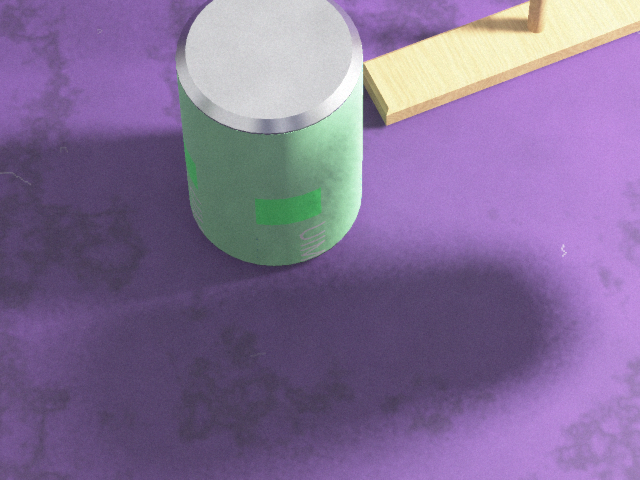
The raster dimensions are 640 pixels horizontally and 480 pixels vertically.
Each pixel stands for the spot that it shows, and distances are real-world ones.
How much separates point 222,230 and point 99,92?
10.5 cm

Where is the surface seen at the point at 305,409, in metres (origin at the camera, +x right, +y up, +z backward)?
(-0.006, -0.070, -1.030)

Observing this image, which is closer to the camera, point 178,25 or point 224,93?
point 224,93

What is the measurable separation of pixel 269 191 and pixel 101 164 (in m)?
0.113

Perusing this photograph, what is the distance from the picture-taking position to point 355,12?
1.134 meters

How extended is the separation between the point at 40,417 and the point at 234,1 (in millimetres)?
188

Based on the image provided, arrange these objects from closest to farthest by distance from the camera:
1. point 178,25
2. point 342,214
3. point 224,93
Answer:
point 224,93, point 342,214, point 178,25

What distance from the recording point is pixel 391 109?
43.01 inches

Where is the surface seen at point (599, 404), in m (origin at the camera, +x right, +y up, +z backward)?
(0.115, -0.067, -1.030)

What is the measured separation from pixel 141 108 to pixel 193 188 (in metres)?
0.075

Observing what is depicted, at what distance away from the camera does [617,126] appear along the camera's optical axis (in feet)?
3.610

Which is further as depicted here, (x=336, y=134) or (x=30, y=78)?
(x=30, y=78)

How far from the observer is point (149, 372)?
1040 millimetres

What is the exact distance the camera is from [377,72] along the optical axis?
1102mm

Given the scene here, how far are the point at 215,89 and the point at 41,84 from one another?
15.9 cm

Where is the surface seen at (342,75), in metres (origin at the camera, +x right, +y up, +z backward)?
(0.009, 0.064, -0.982)

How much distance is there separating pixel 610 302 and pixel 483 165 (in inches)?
3.37

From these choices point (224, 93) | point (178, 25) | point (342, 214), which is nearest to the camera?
point (224, 93)

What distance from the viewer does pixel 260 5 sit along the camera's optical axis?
3.281 feet

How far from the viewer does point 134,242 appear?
3.518 ft

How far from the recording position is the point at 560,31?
111.2 centimetres

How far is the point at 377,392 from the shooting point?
1.034m
